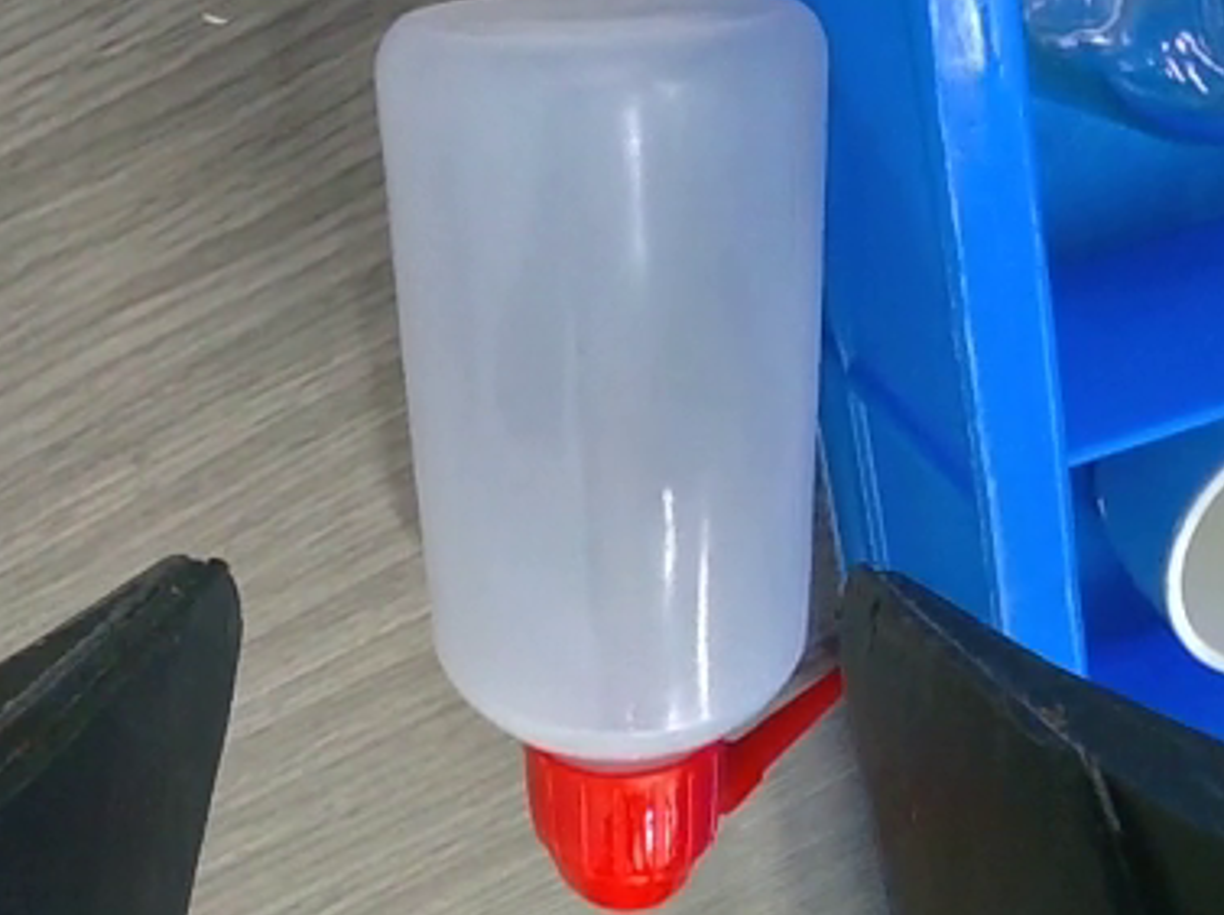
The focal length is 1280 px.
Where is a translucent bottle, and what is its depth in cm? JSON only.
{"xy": [602, 154], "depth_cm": 15.0}
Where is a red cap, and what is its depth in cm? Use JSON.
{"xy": [621, 829], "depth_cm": 20.6}
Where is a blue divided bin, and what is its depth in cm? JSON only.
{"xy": [985, 300], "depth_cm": 12.9}
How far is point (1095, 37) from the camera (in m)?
0.155
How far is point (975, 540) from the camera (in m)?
0.149
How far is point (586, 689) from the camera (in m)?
0.182
